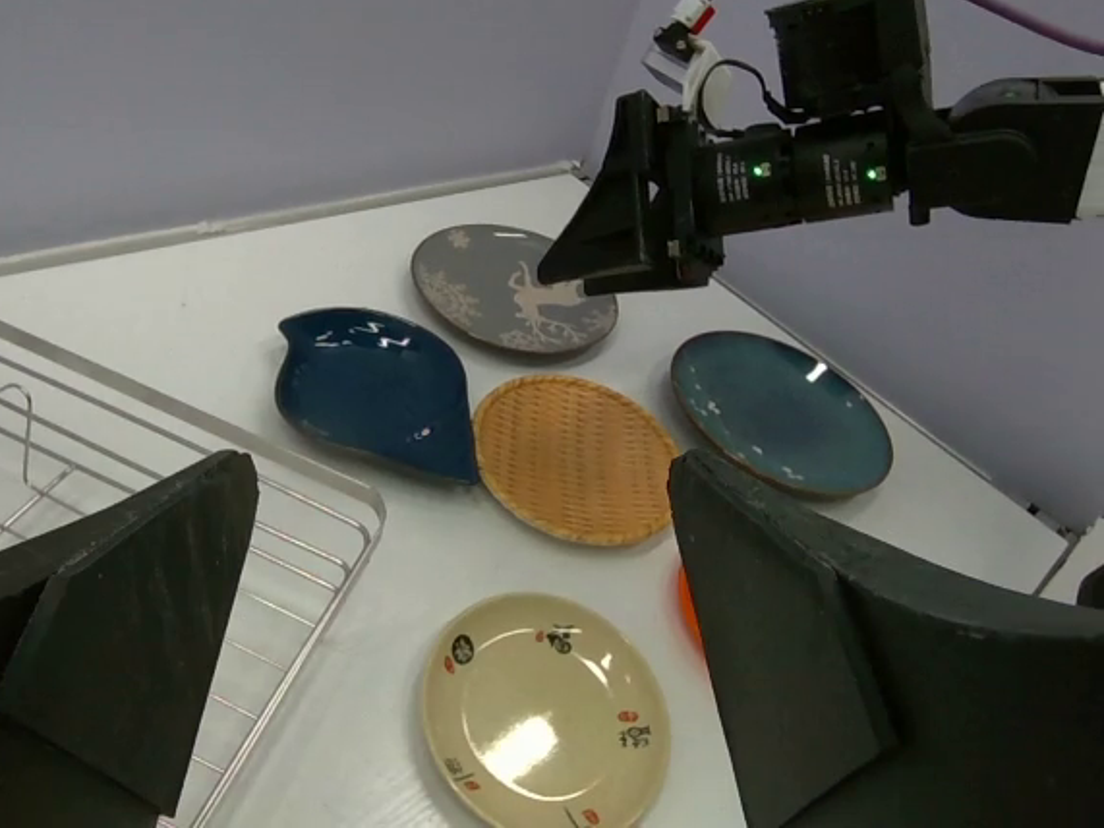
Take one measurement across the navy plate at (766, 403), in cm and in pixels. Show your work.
Actual size: about 21.0 cm
Opposite edges: (678, 352), (885, 477)
Size in pixels = sqrt((885 - 678)^2 + (477 - 352)^2) = 242 px
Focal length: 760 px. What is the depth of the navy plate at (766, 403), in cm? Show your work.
Distance = focal length * actual size / size in pixels = 760 * 21.0 / 242 = 66.0 cm
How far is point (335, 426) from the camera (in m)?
0.552
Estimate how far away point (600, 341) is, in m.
0.749
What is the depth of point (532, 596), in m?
0.497
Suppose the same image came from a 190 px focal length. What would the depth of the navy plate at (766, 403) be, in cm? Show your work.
Distance = focal length * actual size / size in pixels = 190 * 21.0 / 242 = 16.5 cm
